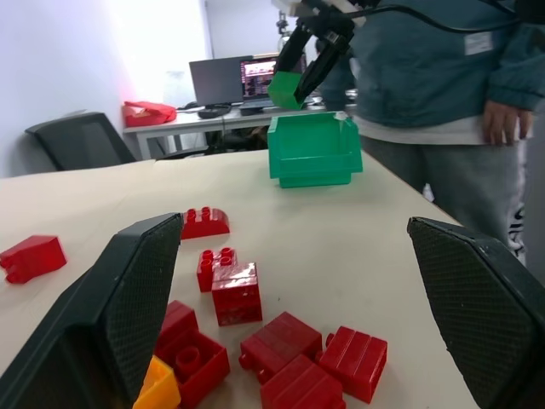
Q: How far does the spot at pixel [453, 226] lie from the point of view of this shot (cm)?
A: 8.7
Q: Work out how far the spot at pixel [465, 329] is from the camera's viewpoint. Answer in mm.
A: 74
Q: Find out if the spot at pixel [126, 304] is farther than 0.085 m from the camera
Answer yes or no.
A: No
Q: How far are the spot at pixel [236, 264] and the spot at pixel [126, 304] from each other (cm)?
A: 22.2
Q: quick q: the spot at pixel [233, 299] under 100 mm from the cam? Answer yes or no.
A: No
